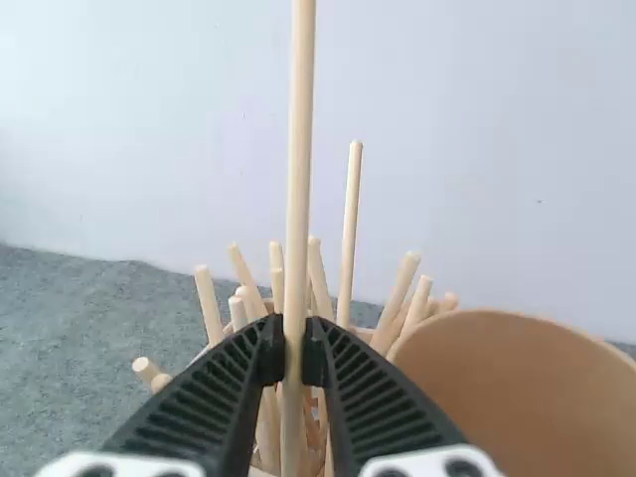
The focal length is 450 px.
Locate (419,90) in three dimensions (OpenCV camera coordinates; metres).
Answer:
(0.076, -0.121, 0.368)

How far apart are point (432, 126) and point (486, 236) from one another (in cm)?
11.6

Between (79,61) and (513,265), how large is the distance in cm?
44.6

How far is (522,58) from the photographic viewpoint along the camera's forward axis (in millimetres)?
344

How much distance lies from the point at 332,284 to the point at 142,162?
23.1cm

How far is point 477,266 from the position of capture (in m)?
0.436

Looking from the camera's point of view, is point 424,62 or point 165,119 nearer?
point 424,62

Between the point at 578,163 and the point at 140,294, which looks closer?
the point at 578,163

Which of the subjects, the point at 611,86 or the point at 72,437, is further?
the point at 611,86

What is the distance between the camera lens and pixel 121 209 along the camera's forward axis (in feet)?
1.598

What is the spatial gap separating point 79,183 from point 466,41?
1.336 ft

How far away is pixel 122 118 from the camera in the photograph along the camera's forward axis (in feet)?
1.420

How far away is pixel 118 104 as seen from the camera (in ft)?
1.401

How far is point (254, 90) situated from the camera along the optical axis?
1.293 feet

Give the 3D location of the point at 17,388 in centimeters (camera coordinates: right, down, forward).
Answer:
(-23.4, 11.2, 33.7)

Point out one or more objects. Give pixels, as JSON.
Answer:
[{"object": "cup", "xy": [496, 388]}]

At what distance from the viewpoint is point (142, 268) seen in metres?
0.477

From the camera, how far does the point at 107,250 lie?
520mm
